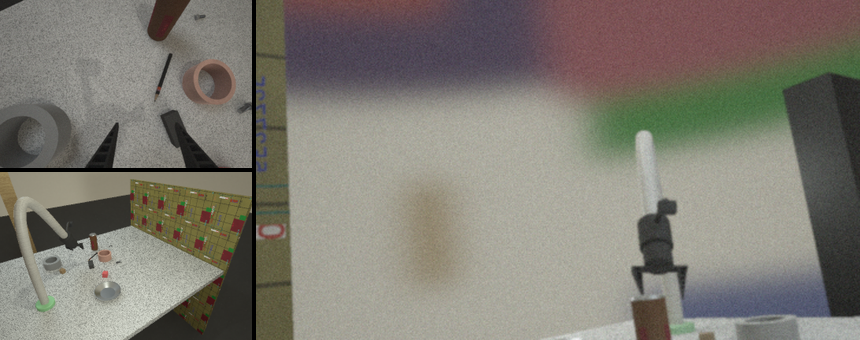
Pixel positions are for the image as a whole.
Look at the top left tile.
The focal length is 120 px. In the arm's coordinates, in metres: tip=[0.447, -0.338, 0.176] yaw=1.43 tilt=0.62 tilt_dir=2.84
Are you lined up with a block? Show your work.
Block: pixel (169, 125)
Spot straight below the gripper: (137, 114)
Gap right in the picture ≈ 0.062 m
Gap up in the picture ≈ -0.018 m
Picture right, in the arm's axes = (cos(yaw), sin(yaw)) = (cos(1.43), sin(1.43)) = (0.140, 0.990)
Picture up, in the arm's axes = (-sin(yaw), cos(yaw)) = (-0.990, 0.140)
Move = gap right · picture right + gap up · picture up = 0.062 · (0.140, 0.990) + (-0.018) · (-0.990, 0.140) = (0.026, 0.059) m
New position = tip + move = (0.447, -0.338) + (0.026, 0.059) = (0.473, -0.279) m
Distance to move = √(0.026² + 0.059²) = 0.064 m
Lined up (within 0.02 m)? 0.064 ≥ 0.02, so no
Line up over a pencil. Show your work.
Pencil: pixel (163, 76)
Spot straight below the gripper: (137, 114)
Gap right in the picture ≈ 0.058 m
Gap up in the picture ≈ 0.087 m
Picture right, in the arm's axes = (cos(yaw), sin(yaw)) = (cos(1.43), sin(1.43)) = (0.140, 0.990)
Picture up, in the arm's axes = (-sin(yaw), cos(yaw)) = (-0.990, 0.140)
Move = gap right · picture right + gap up · picture up = 0.058 · (0.140, 0.990) + 0.087 · (-0.990, 0.140) = (-0.078, 0.070) m
New position = tip + move = (0.447, -0.338) + (-0.078, 0.070) = (0.369, -0.268) m
Distance to move = √((-0.078)² + 0.070²) = 0.105 m
Lined up before the move (within 0.02 m)? 0.105 ≥ 0.02, so no
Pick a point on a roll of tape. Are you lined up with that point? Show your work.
Roll of tape: pixel (220, 80)
Spot straight below the gripper: (137, 114)
Gap right in the picture ≈ 0.193 m
Gap up in the picture ≈ 0.080 m
Picture right, in the arm's axes = (cos(yaw), sin(yaw)) = (cos(1.43), sin(1.43)) = (0.140, 0.990)
Picture up, in the arm's axes = (-sin(yaw), cos(yaw)) = (-0.990, 0.140)
Move = gap right · picture right + gap up · picture up = 0.193 · (0.140, 0.990) + 0.080 · (-0.990, 0.140) = (-0.052, 0.202) m
New position = tip + move = (0.447, -0.338) + (-0.052, 0.202) = (0.395, -0.136) m
Distance to move = √((-0.052)² + 0.202²) = 0.209 m
Lined up (within 0.02 m)? 0.209 ≥ 0.02, so no
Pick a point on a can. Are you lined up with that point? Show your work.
Can: pixel (171, 0)
Spot straight below the gripper: (137, 114)
Gap right in the picture ≈ 0.038 m
Gap up in the picture ≈ 0.178 m
Picture right, in the arm's axes = (cos(yaw), sin(yaw)) = (cos(1.43), sin(1.43)) = (0.140, 0.990)
Picture up, in the arm's axes = (-sin(yaw), cos(yaw)) = (-0.990, 0.140)
Move = gap right · picture right + gap up · picture up = 0.038 · (0.140, 0.990) + 0.178 · (-0.990, 0.140) = (-0.171, 0.063) m
New position = tip + move = (0.447, -0.338) + (-0.171, 0.063) = (0.276, -0.275) m
Distance to move = √((-0.171)² + 0.063²) = 0.182 m
Lined up (within 0.02 m)? 0.182 ≥ 0.02, so no
